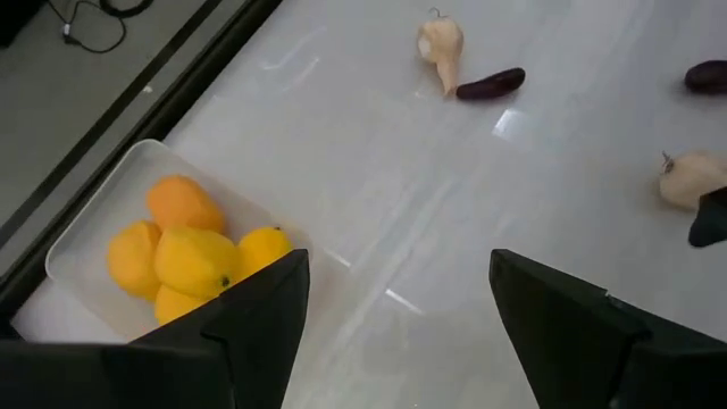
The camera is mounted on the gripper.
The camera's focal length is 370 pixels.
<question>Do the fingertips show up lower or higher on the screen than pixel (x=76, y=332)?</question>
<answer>Higher</answer>
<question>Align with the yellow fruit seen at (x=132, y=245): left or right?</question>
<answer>Left</answer>
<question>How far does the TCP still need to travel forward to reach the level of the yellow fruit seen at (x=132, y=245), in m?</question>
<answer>0.166 m</answer>
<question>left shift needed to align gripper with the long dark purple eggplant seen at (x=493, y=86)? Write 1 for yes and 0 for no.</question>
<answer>0</answer>
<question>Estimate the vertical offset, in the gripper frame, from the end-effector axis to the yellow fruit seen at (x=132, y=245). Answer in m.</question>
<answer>0.072 m down</answer>
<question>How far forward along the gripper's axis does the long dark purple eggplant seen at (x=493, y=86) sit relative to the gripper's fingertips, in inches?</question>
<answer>9.7 in</answer>
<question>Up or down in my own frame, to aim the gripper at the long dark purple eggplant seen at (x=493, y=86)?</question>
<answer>Up</answer>
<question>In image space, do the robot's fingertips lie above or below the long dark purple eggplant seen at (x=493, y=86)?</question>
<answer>Below</answer>
